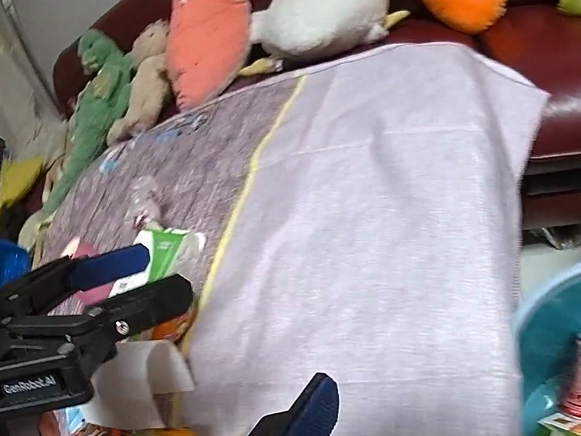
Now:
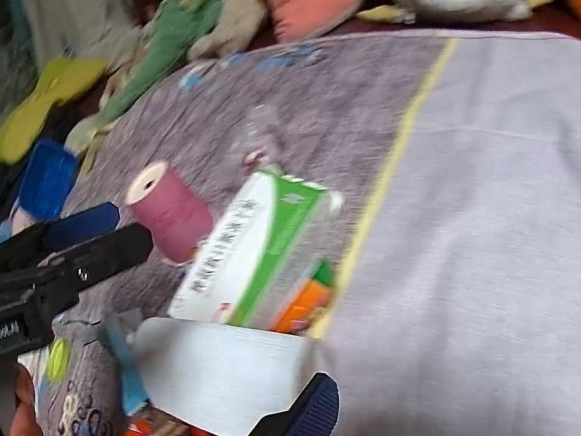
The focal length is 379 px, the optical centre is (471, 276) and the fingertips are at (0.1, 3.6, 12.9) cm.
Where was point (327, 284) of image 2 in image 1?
[193, 306]
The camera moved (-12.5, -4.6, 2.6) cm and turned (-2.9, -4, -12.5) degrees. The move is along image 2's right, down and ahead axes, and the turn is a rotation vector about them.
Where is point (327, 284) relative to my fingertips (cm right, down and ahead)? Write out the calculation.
In image 1: (193, 306)
Lens distortion: too large to triangulate
Estimated depth ≈ 23.9 cm
Right of the camera ≈ -9.6 cm
Down from the camera ≈ 0.6 cm
From the fingertips = (right, down, depth) − fingertips = (-9.6, 0.6, 23.9) − (0.1, 3.6, 12.9) = (-9.7, -3.0, 11.0) cm
Would the fingertips close on that exact spot? no
